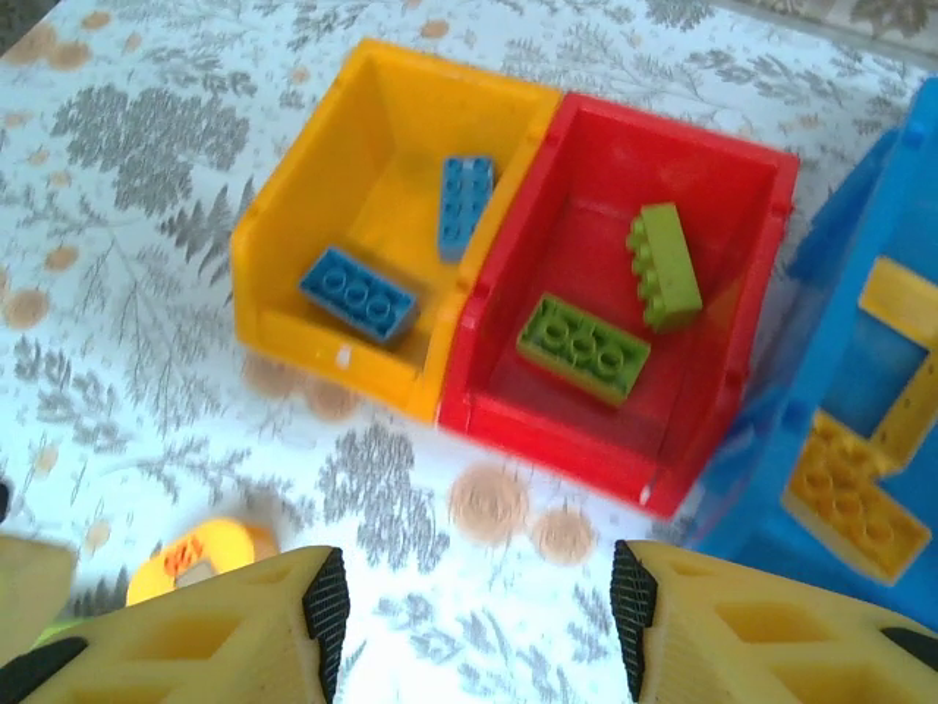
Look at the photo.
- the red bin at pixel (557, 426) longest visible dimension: 18.1 centimetres
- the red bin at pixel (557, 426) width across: 12.0 centimetres
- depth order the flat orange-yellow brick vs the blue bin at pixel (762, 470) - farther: the flat orange-yellow brick
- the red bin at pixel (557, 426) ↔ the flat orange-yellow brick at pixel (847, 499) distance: 14.0 centimetres
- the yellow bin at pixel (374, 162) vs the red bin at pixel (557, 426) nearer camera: the red bin
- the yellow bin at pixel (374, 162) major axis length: 18.1 centimetres
